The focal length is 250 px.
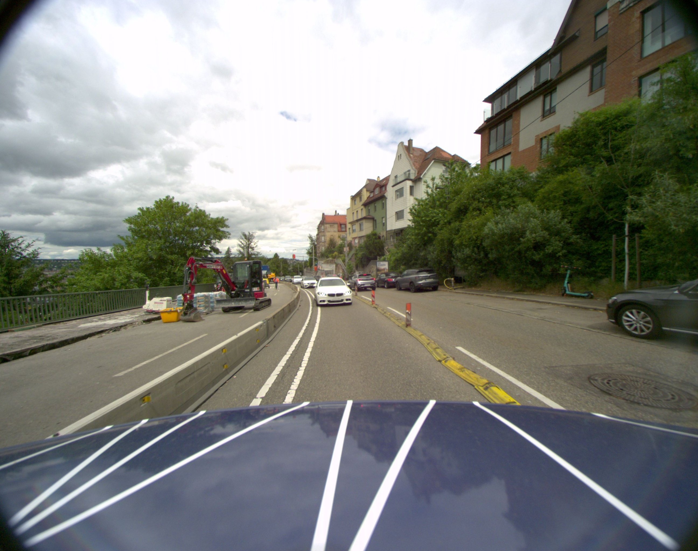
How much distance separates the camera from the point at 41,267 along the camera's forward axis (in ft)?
67.5

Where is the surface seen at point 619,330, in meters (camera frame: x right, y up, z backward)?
(5.52, -1.07, -5.02)

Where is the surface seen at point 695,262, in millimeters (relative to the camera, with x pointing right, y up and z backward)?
(8356, 370, -5936)

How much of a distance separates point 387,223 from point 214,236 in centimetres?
3103

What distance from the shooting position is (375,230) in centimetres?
5056

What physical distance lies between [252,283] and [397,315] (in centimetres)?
720

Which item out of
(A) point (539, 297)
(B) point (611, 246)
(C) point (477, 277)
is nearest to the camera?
(B) point (611, 246)

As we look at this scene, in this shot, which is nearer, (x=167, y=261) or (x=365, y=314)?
(x=365, y=314)

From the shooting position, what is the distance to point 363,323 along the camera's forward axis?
330 inches

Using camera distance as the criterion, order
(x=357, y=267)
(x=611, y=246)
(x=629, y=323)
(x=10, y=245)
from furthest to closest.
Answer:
(x=357, y=267) > (x=10, y=245) > (x=611, y=246) > (x=629, y=323)

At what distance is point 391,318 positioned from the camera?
27.9ft

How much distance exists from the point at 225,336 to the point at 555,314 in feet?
33.4

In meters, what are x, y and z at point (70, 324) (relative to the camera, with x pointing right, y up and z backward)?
(-10.81, -1.77, -9.49)

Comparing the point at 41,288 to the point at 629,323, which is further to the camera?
the point at 41,288

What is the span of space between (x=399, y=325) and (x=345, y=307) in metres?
5.38

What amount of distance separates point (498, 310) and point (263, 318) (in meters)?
9.20

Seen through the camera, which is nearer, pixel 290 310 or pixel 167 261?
pixel 290 310

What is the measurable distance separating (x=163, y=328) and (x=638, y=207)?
15.4 m

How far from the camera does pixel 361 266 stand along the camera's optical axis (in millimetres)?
43362

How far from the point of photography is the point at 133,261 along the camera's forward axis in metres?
22.1

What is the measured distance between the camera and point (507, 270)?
14.4 metres

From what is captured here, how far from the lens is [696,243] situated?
575 cm

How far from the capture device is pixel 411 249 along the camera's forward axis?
922 inches
